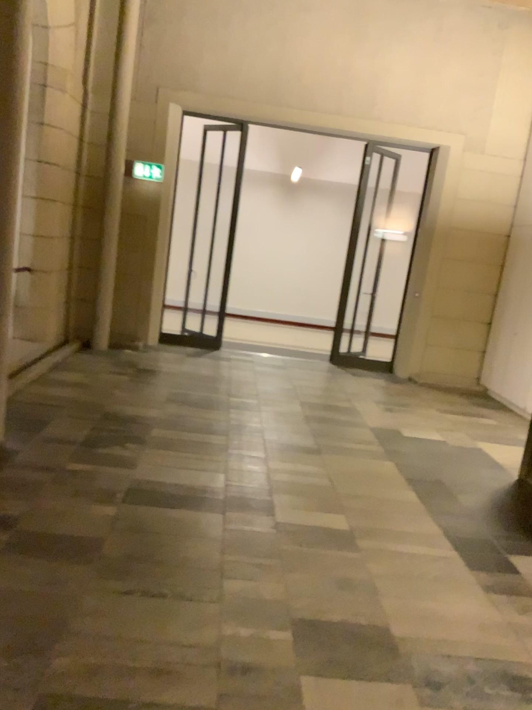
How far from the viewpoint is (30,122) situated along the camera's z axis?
154 inches

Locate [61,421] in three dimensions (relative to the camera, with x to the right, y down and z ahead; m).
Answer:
(-1.55, 0.57, 4.53)

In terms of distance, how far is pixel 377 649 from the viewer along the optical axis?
2.48 m

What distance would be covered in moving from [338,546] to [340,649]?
0.85 metres

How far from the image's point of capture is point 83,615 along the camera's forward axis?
7.87 ft

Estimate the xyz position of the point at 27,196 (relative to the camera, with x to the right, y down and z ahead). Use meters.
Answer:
(-1.59, -1.01, 3.99)

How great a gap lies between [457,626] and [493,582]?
55cm

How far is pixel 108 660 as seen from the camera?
218cm

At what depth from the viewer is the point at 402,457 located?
4.86 meters

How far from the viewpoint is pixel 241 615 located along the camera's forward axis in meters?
2.55

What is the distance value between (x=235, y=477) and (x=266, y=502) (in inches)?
15.1

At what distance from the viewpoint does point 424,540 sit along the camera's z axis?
138 inches

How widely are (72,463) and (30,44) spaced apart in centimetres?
266

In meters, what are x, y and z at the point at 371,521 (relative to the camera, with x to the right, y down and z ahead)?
(0.65, 1.07, 3.65)

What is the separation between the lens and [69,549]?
9.35ft

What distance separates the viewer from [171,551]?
9.71 feet

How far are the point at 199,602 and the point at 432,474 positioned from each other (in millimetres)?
2552
